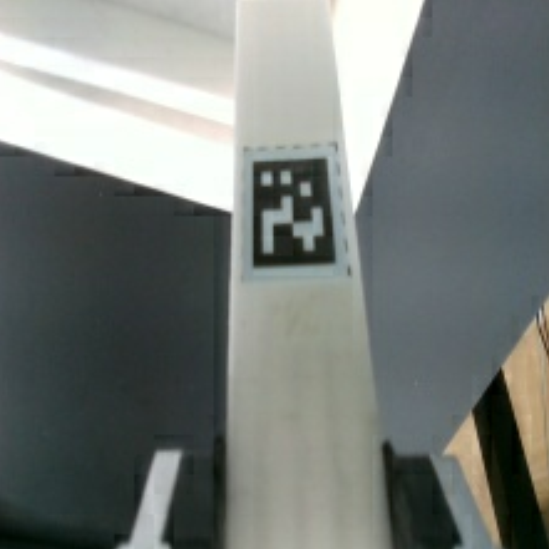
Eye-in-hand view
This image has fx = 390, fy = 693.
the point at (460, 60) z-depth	0.18 metres
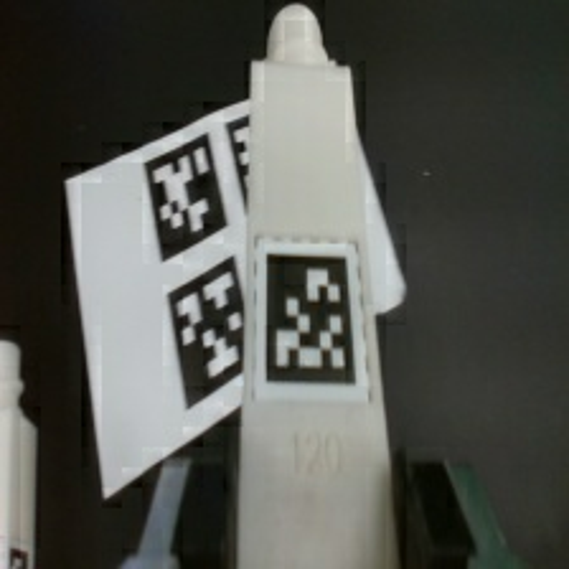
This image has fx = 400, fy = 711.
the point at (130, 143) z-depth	0.30 metres
